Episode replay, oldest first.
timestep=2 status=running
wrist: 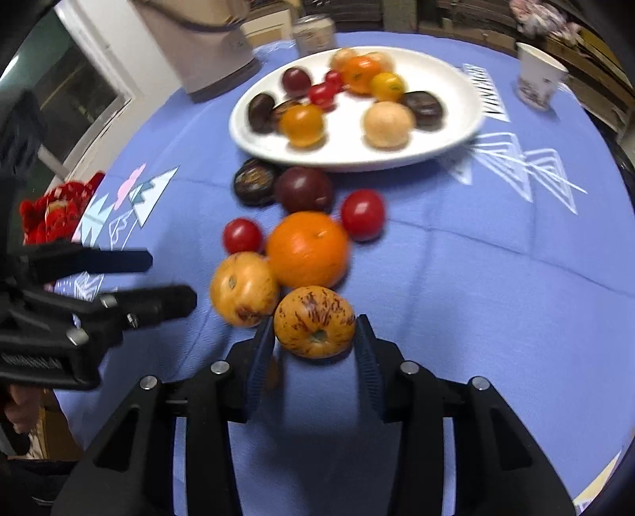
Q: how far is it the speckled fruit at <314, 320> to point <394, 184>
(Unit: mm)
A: They're about 124 millimetres apart.
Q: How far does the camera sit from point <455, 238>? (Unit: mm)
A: 145 millimetres from the camera.
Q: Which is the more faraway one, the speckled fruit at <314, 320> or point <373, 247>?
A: Point <373, 247> sits farther back.
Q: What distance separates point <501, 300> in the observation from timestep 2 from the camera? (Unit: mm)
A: Depth: 120 millimetres.
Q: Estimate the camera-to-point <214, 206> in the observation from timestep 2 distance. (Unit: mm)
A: Close to 210 millimetres.
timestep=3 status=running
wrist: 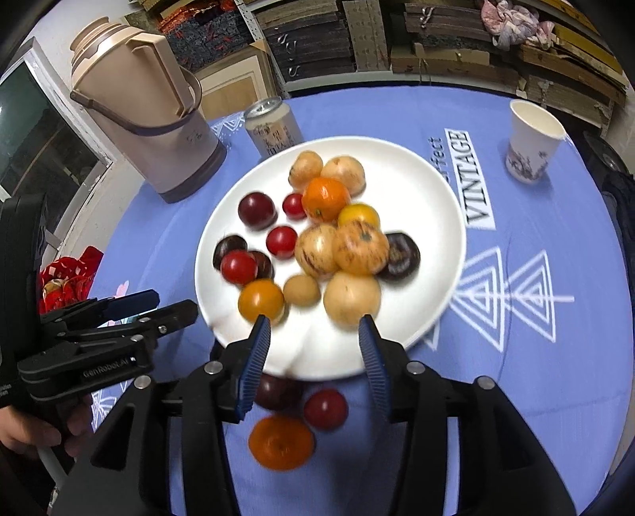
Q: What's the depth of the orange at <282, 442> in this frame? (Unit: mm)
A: 132 millimetres.
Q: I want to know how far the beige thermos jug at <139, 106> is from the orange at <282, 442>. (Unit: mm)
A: Close to 415 millimetres.
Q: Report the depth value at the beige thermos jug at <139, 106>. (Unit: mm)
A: 222 millimetres or so.
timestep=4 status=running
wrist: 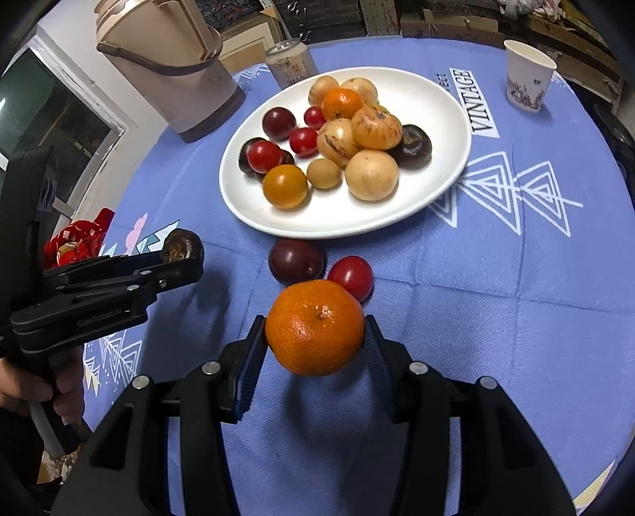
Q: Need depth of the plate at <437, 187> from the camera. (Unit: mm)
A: That's 150 millimetres.
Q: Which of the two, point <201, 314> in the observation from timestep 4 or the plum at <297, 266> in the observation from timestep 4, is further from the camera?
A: point <201, 314> in the observation from timestep 4
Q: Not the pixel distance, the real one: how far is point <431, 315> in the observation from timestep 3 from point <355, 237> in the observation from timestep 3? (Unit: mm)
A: It comes to 75 millimetres.
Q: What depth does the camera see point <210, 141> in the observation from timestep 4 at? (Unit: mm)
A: Its depth is about 352 millimetres.
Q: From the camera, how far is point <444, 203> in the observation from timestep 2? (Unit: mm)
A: 157 millimetres or so.
